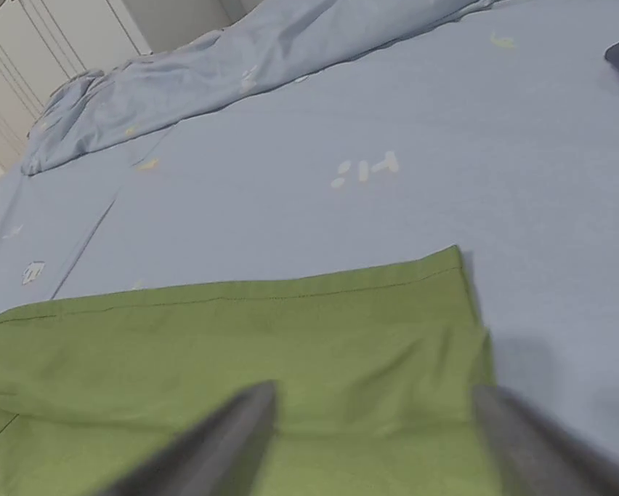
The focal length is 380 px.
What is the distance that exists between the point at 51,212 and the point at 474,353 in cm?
60.0

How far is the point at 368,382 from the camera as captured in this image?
0.155 metres

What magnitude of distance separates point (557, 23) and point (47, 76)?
66.75 inches

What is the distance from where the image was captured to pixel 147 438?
0.619ft

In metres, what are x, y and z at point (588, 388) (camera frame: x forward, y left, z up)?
(0.116, -0.103, -0.057)

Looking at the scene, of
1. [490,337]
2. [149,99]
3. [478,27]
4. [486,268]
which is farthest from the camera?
[149,99]

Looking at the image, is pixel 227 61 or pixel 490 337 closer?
pixel 490 337

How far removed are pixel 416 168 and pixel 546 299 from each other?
12.6 cm

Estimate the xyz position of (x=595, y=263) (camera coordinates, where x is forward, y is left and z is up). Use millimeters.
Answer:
(144, -131, -11)

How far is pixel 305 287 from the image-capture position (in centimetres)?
21.1

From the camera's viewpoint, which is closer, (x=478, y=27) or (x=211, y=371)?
(x=211, y=371)

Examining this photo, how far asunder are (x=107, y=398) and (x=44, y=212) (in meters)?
0.461

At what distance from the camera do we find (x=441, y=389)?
0.139m

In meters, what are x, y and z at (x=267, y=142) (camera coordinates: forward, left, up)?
(0.355, 0.042, 0.100)

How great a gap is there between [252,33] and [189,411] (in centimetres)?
49.9

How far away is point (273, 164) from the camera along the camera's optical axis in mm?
324

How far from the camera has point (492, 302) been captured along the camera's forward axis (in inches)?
6.21

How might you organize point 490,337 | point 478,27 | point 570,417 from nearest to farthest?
point 570,417, point 490,337, point 478,27

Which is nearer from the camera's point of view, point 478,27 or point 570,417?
point 570,417

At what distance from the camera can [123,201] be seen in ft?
1.361

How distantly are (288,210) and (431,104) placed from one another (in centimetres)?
14.8

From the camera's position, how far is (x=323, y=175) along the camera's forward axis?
0.279 metres

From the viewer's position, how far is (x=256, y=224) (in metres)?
0.274
